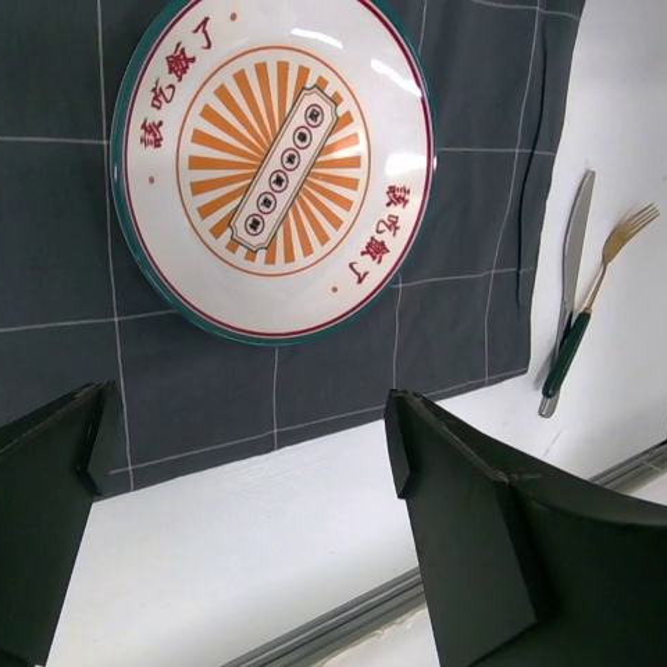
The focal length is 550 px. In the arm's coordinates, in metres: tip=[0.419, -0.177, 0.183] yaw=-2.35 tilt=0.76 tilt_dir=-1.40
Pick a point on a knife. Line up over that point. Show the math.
Knife: at (573, 250)
Spot straight below the gripper: (110, 292)
Gap right in the image ≈ 0.385 m
Gap up in the image ≈ 0.002 m
Image right, in the arm's axes = (cos(yaw), sin(yaw)) = (cos(-2.35), sin(-2.35)) = (-0.703, -0.711)
Image up, in the arm's axes = (-sin(yaw), cos(yaw)) = (0.711, -0.703)
Move = gap right × image right + gap up × image up = 0.385 × (-0.703, -0.711) + 0.002 × (0.711, -0.703) = (-0.269, -0.275) m
Goal = tip + move = (0.419, -0.177) + (-0.269, -0.275) = (0.150, -0.452) m
Distance to move = √((-0.269)² + (-0.275)²) = 0.385 m
Already lined up (within 0.02 m)? 0.385 ≥ 0.02, so no
